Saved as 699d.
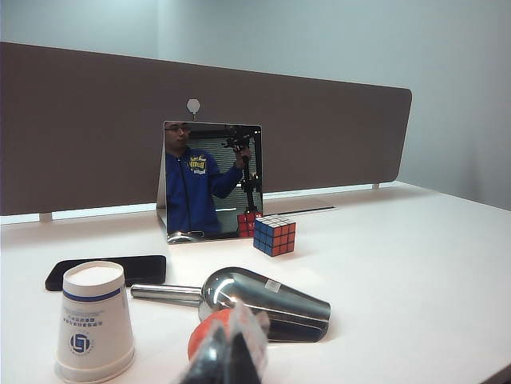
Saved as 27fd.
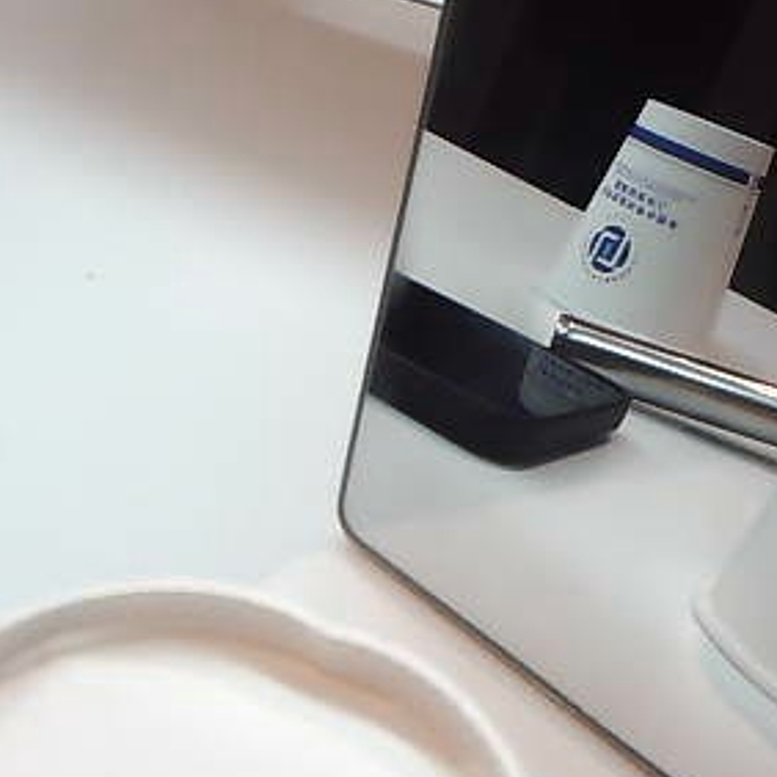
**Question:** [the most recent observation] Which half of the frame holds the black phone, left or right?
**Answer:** right

